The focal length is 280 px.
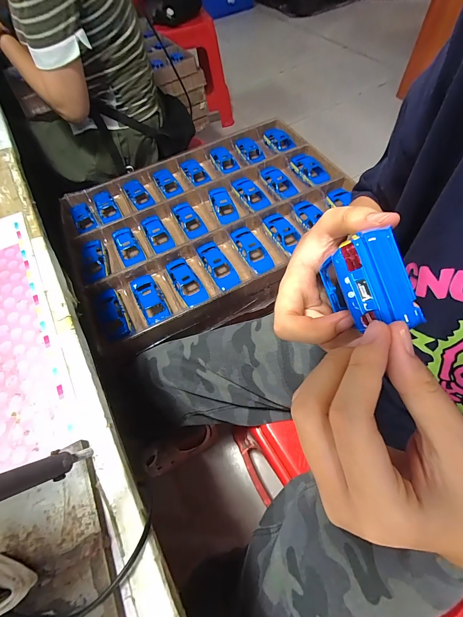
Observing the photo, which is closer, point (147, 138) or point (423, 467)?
point (423, 467)

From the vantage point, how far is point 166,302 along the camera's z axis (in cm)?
55.6

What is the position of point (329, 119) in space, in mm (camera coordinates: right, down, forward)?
(626, -1203, 1790)

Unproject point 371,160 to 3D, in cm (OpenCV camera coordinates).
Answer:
(85.8, -90.8, 172.1)

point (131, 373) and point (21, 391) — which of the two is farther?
point (131, 373)

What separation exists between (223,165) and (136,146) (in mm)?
245

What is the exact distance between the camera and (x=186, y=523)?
792 mm

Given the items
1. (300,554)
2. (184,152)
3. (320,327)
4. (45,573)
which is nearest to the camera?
(320,327)

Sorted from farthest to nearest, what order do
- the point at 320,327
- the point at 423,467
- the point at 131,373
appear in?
the point at 131,373 > the point at 320,327 > the point at 423,467

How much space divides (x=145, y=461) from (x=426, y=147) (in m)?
0.923

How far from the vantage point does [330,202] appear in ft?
2.155

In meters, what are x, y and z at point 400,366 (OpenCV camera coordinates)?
(0.067, 0.023, 0.110)

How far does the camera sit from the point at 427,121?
0.218 meters

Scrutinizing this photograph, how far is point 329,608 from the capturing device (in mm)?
323

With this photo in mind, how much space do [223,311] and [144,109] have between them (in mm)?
583

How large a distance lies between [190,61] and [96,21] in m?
0.614

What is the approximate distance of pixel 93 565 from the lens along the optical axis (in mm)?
189

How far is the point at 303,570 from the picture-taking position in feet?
1.128

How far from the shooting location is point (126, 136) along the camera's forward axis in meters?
0.731

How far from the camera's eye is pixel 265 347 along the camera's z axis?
461 millimetres

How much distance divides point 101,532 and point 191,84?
1363mm

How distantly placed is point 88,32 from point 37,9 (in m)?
0.107
